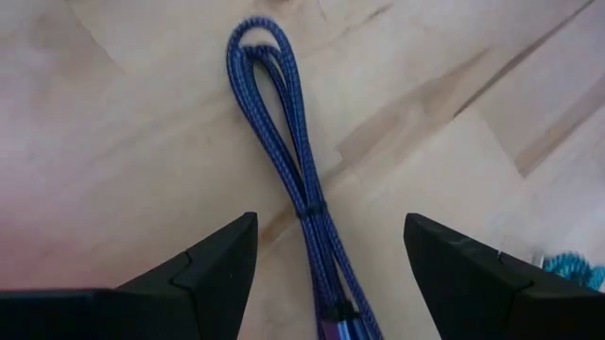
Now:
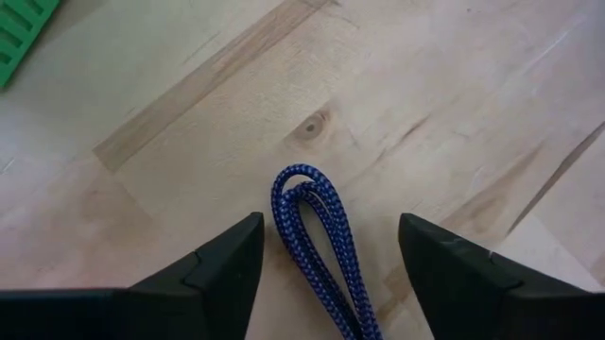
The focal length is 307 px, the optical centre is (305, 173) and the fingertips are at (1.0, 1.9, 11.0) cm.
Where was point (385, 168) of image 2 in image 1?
[348, 43]
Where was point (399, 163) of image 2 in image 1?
[362, 41]
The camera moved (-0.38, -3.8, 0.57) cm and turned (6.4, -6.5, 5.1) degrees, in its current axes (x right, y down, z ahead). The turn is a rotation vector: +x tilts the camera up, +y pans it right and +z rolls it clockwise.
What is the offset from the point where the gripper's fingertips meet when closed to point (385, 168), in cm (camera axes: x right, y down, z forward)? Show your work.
Same point in image 1: (348, 43)
Lens distortion: small
With the camera's turn undone = (348, 43) rotated by (-6.4, 6.5, -5.1) degrees = (372, 75)
Disparity in y = 75 - 168 = -93 px
Pixels from centre = 75 - 173 = -98 px
Depth = (focal length * move down - pixels from centre * move ahead) / disparity = (307 * (-3.8) - (-98) * 0.57) / (-93) = (-1166.6 - (-55.86)) / (-93) = -1110.74 / (-93) = 11.9 cm
Right of the camera = (x - centre x) * depth / focal length = (385 - 305) * 11.9 / 307 = 3.1 cm
Down from the camera = (y - centre y) * depth / focal length = (168 - 173) * 11.9 / 307 = -0.2 cm
Offset = (right, down, depth) - fingertips = (3.1, -0.2, 11.9) - (1.0, 1.9, 11.0) = (2.1, -2.1, 0.9) cm
Between the fingers? no
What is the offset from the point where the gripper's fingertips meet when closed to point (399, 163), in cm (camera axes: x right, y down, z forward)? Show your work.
Same point in image 1: (362, 41)
Lens distortion: small
With the camera's turn undone = (362, 41) rotated by (-6.4, 6.5, -5.1) degrees = (385, 71)
Disparity in y = 71 - 163 = -92 px
Pixels from centre = 71 - 173 = -102 px
Depth = (focal length * move down - pixels from centre * move ahead) / disparity = (307 * (-3.8) - (-102) * 0.57) / (-92) = (-1166.6 - (-58.14)) / (-92) = -1108.46 / (-92) = 12.0 cm
Right of the camera = (x - centre x) * depth / focal length = (399 - 305) * 12.0 / 307 = 3.7 cm
Down from the camera = (y - centre y) * depth / focal length = (163 - 173) * 12.0 / 307 = -0.4 cm
Offset = (right, down, depth) - fingertips = (3.7, -0.4, 12.0) - (1.0, 1.9, 11.0) = (2.7, -2.3, 1.0) cm
Between the fingers? no
